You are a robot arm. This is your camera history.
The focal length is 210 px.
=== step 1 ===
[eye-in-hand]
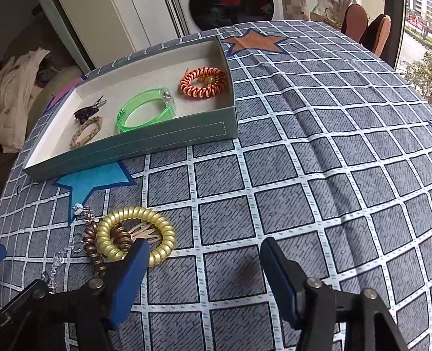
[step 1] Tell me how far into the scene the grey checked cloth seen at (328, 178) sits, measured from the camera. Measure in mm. 151 mm.
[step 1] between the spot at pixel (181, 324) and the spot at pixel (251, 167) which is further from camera The spot at pixel (251, 167).
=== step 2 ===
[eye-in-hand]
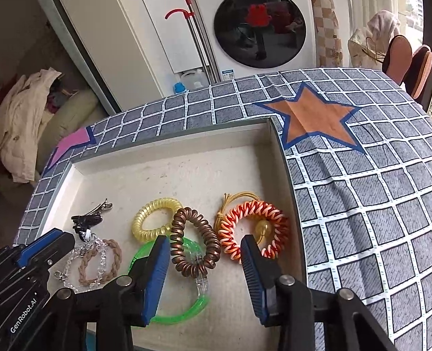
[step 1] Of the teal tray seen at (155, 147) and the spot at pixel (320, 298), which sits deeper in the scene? The teal tray seen at (155, 147).
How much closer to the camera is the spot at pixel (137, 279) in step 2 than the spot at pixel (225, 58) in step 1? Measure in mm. 147 mm.
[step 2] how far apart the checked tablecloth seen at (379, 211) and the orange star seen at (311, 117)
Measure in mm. 149 mm.
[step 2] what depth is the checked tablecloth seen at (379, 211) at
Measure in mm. 148 mm.
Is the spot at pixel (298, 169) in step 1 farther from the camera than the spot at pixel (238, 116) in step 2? No.
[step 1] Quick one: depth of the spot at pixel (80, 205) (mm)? 176 mm.
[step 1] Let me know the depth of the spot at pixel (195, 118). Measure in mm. 167 mm.
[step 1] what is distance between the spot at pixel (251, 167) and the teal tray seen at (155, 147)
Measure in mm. 91 mm.
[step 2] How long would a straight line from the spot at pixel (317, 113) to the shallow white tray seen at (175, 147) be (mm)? 192 mm.
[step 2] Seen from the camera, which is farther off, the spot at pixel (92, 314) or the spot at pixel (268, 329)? The spot at pixel (268, 329).
